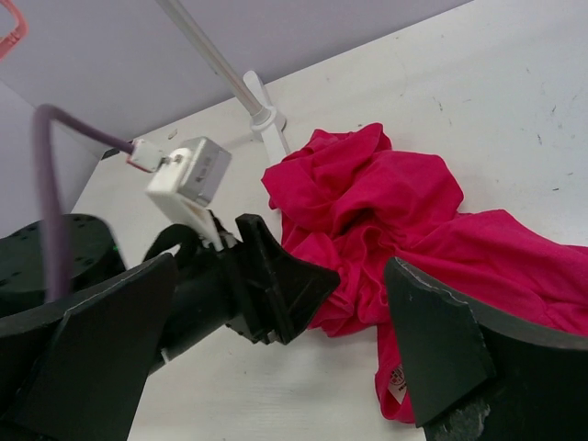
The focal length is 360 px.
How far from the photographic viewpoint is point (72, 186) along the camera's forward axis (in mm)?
897

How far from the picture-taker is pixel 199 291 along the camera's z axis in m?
0.24

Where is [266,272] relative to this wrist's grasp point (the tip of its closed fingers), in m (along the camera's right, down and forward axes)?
(-0.013, 0.015, 0.099)

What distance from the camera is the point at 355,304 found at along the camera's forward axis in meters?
0.34

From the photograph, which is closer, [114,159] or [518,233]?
[518,233]

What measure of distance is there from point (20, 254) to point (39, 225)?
0.061 ft

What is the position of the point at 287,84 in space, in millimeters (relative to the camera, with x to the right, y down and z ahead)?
(-14, -273, 691)

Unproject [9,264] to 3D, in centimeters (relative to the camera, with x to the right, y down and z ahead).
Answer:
(-13.4, 1.8, 16.7)

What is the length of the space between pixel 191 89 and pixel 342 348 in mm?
657

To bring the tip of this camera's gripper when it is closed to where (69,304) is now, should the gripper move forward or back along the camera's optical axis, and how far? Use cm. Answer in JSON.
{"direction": "back", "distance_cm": 5.7}

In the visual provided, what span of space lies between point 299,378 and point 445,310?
29.6 centimetres

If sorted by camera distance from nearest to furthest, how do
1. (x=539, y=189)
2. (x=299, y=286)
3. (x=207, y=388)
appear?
(x=299, y=286) < (x=539, y=189) < (x=207, y=388)

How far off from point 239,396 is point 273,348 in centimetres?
6.0

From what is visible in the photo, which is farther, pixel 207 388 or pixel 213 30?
pixel 213 30

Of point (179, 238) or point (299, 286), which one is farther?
point (299, 286)

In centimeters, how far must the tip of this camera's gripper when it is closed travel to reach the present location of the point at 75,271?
9.6

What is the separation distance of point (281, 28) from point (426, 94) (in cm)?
31.4

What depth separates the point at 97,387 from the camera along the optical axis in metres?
0.09

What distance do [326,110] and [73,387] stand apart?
559 mm

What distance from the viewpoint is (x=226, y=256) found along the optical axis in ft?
0.81

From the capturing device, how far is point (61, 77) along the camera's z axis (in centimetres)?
78.7

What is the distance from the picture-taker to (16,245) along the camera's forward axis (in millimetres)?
175

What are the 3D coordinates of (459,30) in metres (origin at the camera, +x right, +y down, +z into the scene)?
(0.251, -0.296, 0.539)

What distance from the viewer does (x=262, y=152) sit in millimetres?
605

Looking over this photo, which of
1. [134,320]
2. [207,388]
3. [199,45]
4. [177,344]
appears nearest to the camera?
[134,320]

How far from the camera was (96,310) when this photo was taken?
0.301 feet

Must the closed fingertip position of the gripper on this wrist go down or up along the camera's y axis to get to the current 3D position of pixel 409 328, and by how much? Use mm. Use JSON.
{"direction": "down", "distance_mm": 18}
